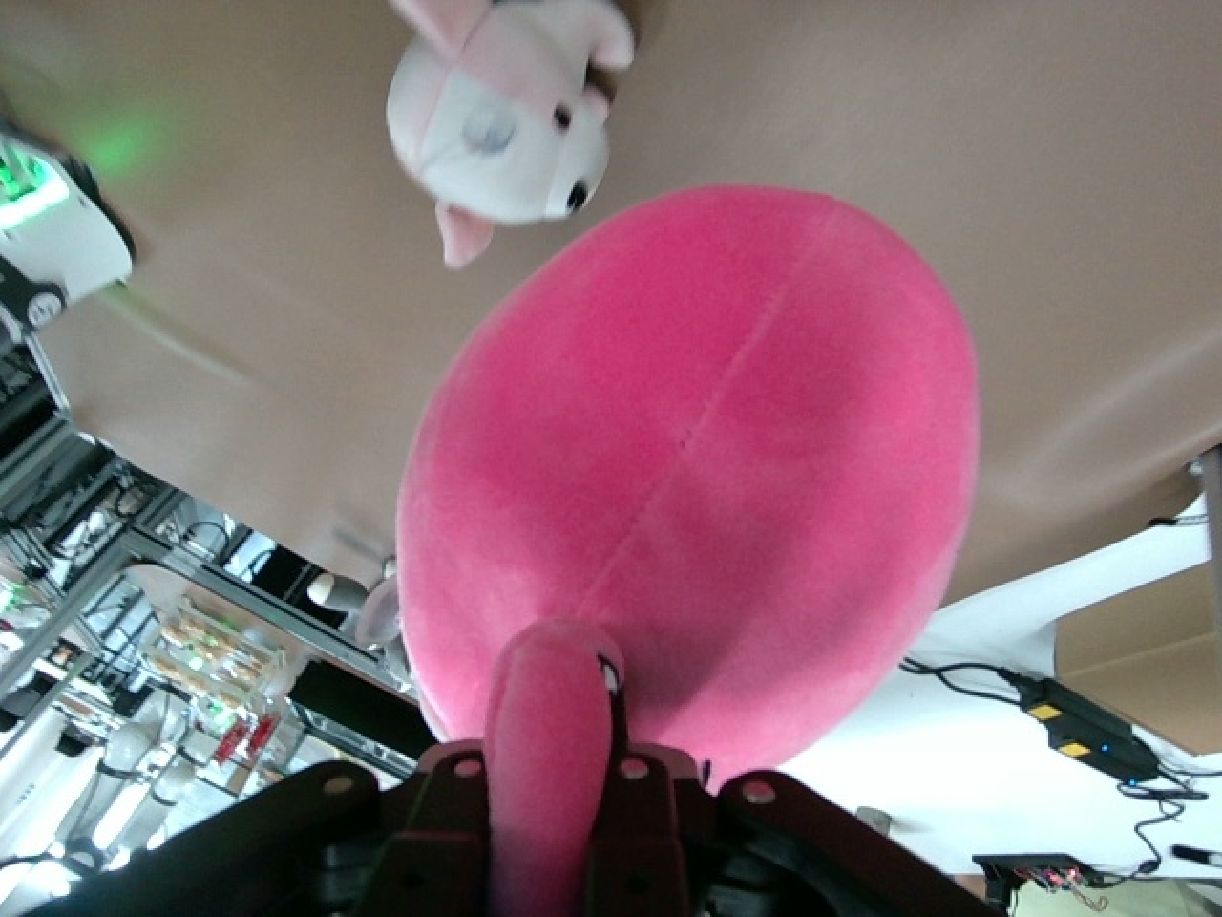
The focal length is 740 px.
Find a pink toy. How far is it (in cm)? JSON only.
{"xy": [690, 478], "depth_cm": 15.5}
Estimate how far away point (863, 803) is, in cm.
132.4
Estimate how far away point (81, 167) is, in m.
0.73
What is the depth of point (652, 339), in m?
0.17
